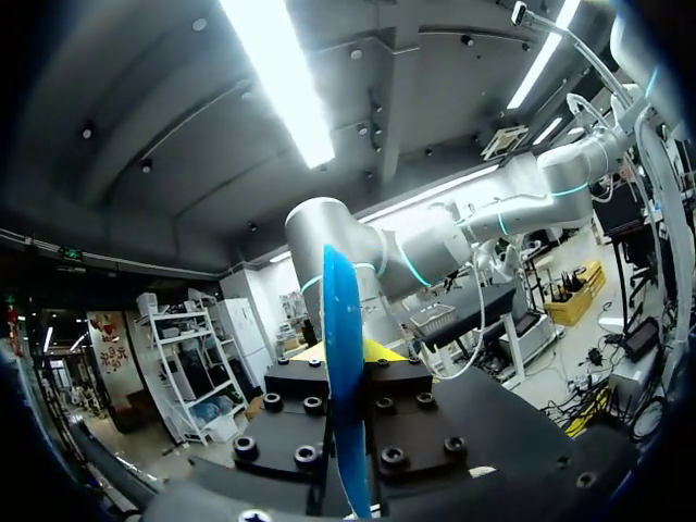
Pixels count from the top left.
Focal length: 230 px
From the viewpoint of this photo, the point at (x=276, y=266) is 201.4 in away.
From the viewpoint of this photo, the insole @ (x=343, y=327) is 3.1 in away.
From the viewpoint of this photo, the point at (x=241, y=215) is 159.8 in away.
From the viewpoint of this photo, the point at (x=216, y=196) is 124.6 in away.
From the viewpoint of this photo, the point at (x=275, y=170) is 128.0 in away.
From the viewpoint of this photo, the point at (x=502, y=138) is 137.1 in away.
